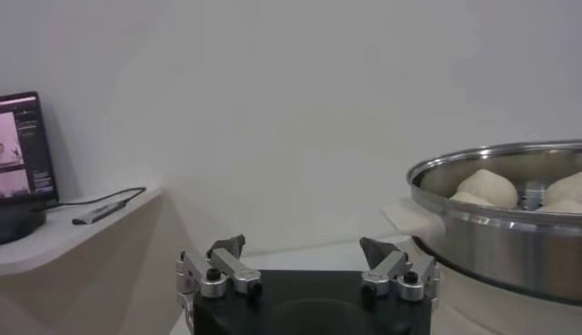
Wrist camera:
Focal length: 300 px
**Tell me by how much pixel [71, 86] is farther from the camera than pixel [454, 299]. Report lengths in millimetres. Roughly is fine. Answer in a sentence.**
The range offset of pixel [71, 86] beyond pixel [454, 299] is 348 mm.

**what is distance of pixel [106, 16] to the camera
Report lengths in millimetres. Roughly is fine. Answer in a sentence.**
The z-distance from the camera to pixel [106, 16] is 634 mm.

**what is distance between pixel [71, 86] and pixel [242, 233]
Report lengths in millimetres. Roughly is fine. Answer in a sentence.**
As the crow flies, pixel [71, 86] to pixel [242, 233] is 508 mm.

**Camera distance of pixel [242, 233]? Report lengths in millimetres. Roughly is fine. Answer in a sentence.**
The photo places pixel [242, 233] at a depth of 715 mm.

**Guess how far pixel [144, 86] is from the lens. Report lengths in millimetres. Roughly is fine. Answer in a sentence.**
As far as I can tell, pixel [144, 86] is 658 mm from the camera.

